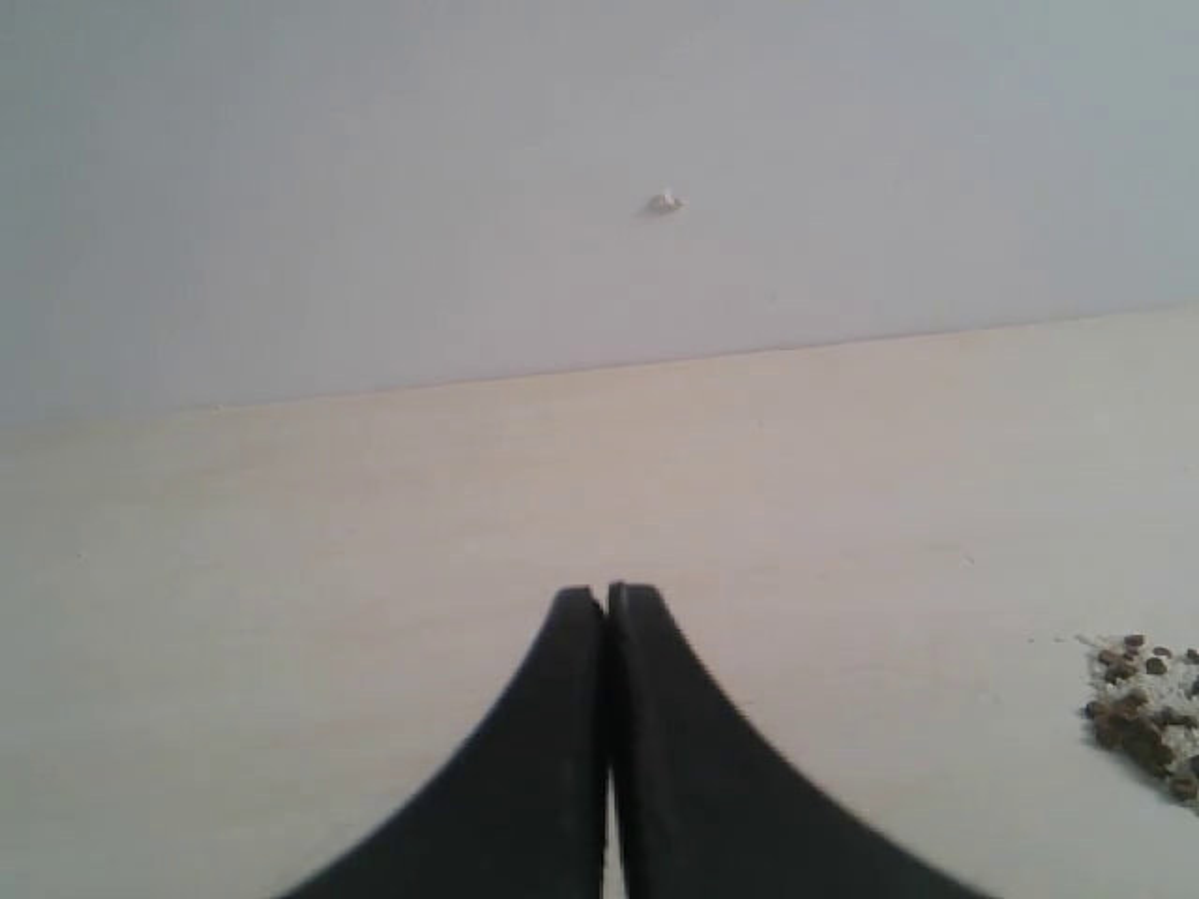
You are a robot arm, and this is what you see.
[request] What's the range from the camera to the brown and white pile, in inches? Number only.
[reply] 15.0
